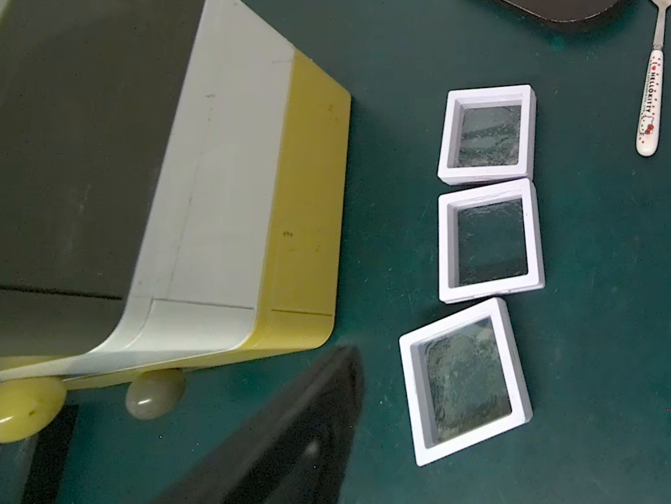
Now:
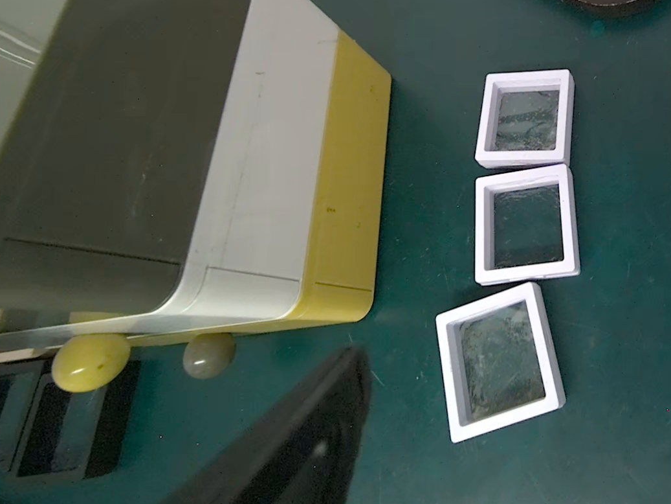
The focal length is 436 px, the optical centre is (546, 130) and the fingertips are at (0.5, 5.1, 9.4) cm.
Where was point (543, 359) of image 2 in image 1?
[509, 375]
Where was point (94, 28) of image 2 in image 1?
[27, 50]
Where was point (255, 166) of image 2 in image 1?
[205, 191]
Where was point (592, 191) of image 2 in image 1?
[555, 204]
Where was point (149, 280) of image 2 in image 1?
[87, 318]
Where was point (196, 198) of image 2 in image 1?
[139, 228]
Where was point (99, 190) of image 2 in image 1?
[30, 224]
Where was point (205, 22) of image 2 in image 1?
[149, 44]
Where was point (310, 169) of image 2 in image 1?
[264, 192]
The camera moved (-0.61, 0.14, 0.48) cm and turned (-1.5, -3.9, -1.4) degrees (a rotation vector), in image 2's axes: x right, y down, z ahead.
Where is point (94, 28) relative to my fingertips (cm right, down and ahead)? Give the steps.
In image 1: (27, 50)
Lens distortion: small
With the camera's turn undone = (27, 50) rotated by (1.5, 3.9, 1.4) degrees = (93, 33)
Shift in y = 33 − 28 = 5 px, too small to triangulate
Depth ≈ 17.1 cm
Right of the camera ≈ -17.8 cm
Down from the camera ≈ -3.7 cm
Offset = (right, down, depth) − fingertips = (-17.8, -3.7, 17.1) − (0.5, 5.1, 9.4) = (-18.3, -8.8, 7.7) cm
Is that point where the fingertips would close? no
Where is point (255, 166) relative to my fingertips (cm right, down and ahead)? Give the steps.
In image 1: (205, 191)
Lens distortion: small
With the camera's turn undone = (205, 191) rotated by (1.5, 3.9, 1.4) degrees = (250, 169)
Shift in x = 250 − 255 = -5 px, too small to triangulate
Depth ≈ 24.2 cm
Right of the camera = (x − centre x) × depth / focal length = (255 − 546) × 24.2 / 436 = -16.2 cm
Down from the camera = (y − centre y) × depth / focal length = (166 − 130) × 24.2 / 436 = 2.0 cm
Offset = (right, down, depth) − fingertips = (-16.2, 2.0, 24.2) − (0.5, 5.1, 9.4) = (-16.7, -3.1, 14.8) cm
Is that point where the fingertips would close? no
